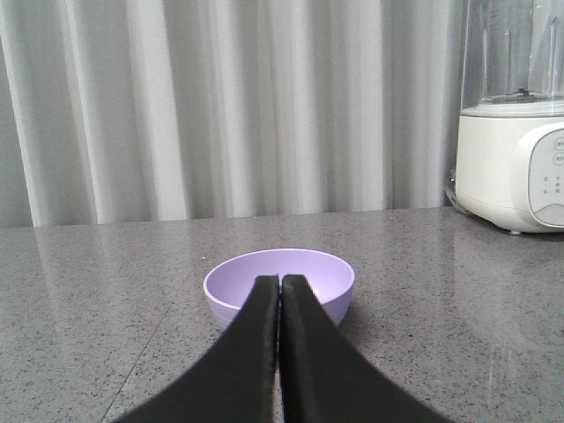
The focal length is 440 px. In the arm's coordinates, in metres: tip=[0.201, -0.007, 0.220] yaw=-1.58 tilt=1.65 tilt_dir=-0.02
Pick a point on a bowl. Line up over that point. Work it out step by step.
Bowl: pixel (304, 264)
Spot straight below the gripper: below the picture
Offset right in the picture ≈ 0.018 m
Offset up in the picture ≈ 0.300 m
Picture right, in the arm's axes = (cos(yaw), sin(yaw)) = (cos(-1.58), sin(-1.58)) = (-0.009, -1.000)
Picture up, in the arm's axes = (-sin(yaw), cos(yaw)) = (1.000, -0.009)
Move = offset right × picture right + offset up × picture up = 0.018 × (-0.009, -1.000) + 0.300 × (1.000, -0.009) = (0.300, -0.021) m
Target = tip + move = (0.201, -0.007) + (0.300, -0.021) = (0.501, -0.028) m
Distance to move = √(0.300² + (-0.021)²) = 0.301 m
Lined up to begin with (within 0.02 m)? 0.301 ≥ 0.02, so no
